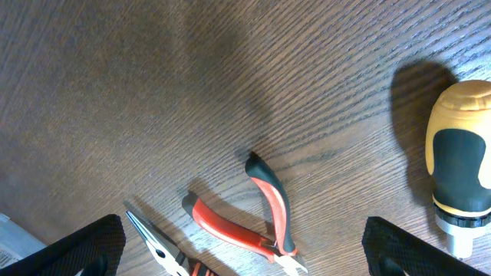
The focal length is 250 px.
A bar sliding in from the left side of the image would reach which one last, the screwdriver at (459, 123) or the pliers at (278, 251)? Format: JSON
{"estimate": "the screwdriver"}
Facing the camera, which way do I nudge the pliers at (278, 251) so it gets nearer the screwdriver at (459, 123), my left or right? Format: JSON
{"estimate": "left"}
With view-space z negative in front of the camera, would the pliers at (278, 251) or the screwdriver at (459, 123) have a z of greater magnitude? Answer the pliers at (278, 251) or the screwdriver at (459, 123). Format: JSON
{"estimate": "the pliers"}
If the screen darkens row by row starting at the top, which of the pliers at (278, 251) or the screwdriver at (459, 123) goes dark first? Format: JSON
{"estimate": "the screwdriver"}
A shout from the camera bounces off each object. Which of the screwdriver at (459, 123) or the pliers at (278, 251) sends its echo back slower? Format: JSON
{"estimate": "the pliers"}
